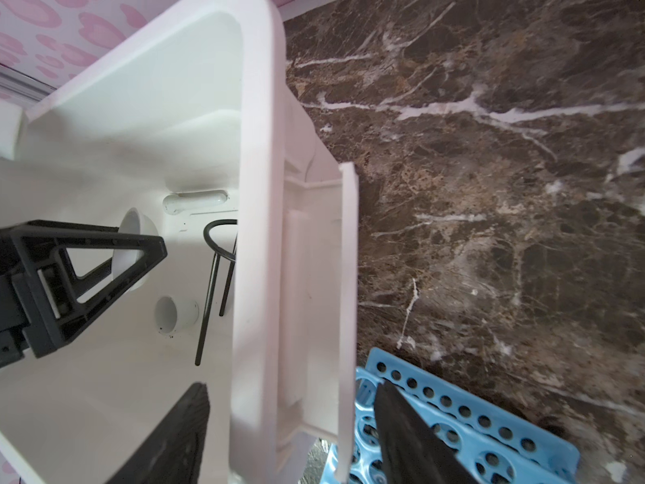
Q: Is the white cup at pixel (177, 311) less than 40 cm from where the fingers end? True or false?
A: true
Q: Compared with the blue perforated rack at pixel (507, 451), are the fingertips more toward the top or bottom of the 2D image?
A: top
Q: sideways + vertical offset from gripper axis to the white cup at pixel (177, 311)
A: 12.2 cm left, 11.3 cm down
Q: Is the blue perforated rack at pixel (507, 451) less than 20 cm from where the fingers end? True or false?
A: true
